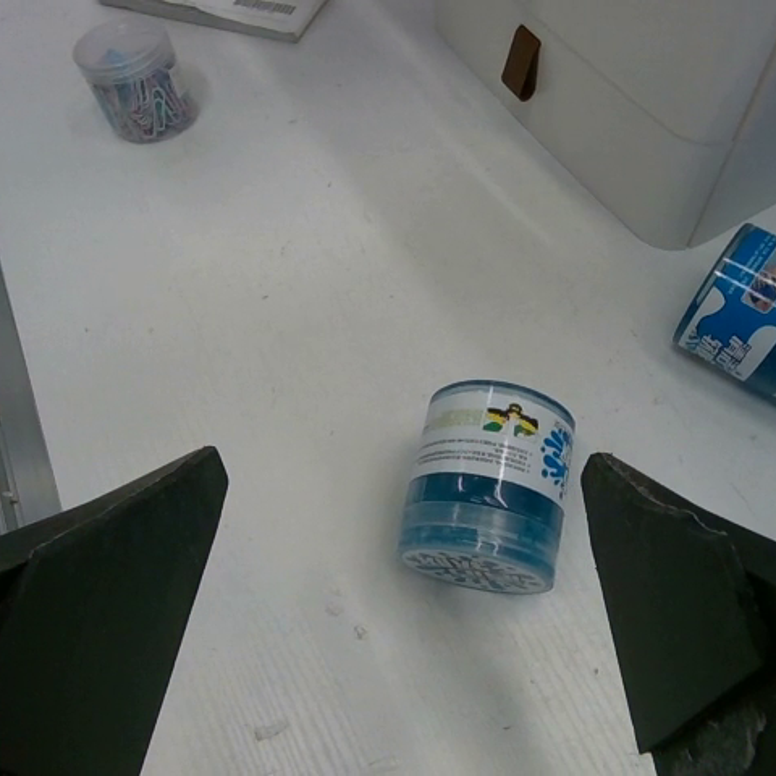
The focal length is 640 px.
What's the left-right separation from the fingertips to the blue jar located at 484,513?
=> About 1.0 in right.
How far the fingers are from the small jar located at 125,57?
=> About 15.0 in straight-line.
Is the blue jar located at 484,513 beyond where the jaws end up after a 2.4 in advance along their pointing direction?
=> No.
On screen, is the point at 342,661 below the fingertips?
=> Yes.
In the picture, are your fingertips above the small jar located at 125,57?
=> No.
